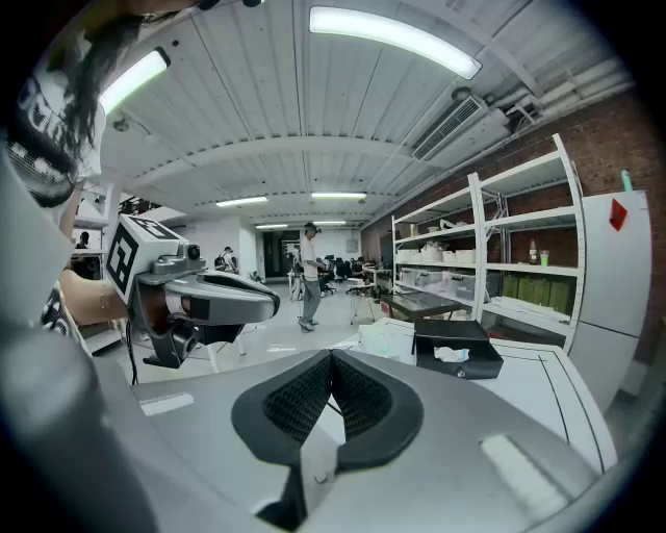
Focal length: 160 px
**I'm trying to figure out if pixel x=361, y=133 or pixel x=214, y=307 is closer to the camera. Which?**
Pixel x=214, y=307

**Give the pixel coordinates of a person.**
x=310, y=276

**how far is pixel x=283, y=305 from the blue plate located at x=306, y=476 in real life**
Not in view

